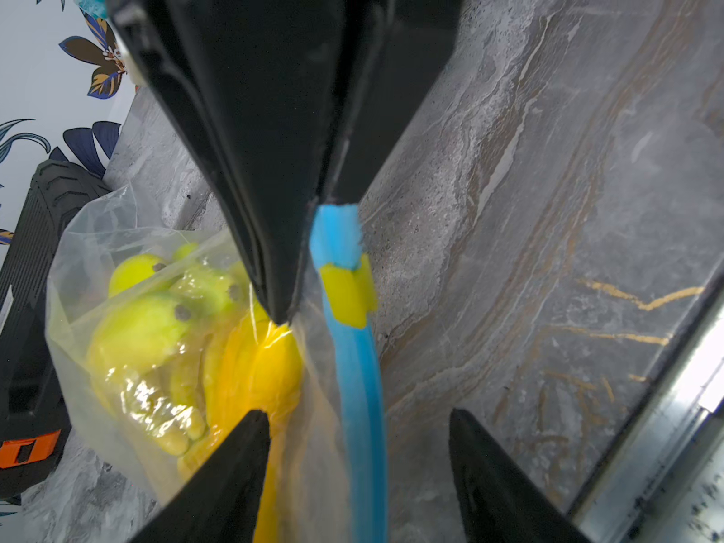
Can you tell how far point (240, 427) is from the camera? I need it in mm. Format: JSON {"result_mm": 87}
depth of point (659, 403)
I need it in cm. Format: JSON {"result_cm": 12.5}
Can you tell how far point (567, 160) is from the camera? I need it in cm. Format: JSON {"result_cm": 15.2}
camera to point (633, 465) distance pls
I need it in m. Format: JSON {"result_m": 0.127}
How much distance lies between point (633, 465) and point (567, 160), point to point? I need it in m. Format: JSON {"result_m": 0.128}
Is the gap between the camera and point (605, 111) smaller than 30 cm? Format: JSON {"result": true}
